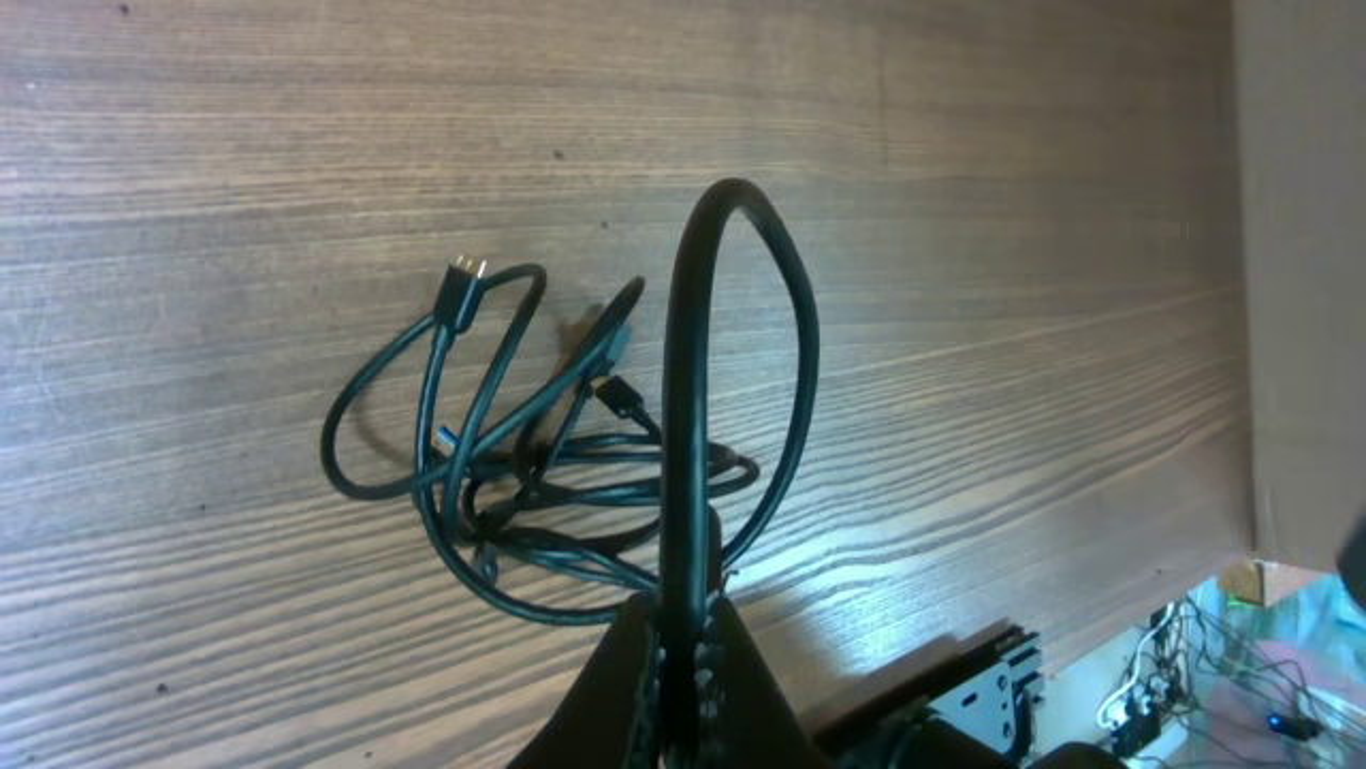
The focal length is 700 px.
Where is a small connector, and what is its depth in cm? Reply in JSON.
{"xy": [462, 287], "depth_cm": 32.5}
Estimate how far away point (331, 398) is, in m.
0.31
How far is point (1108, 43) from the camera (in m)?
0.57
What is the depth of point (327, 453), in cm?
30.4
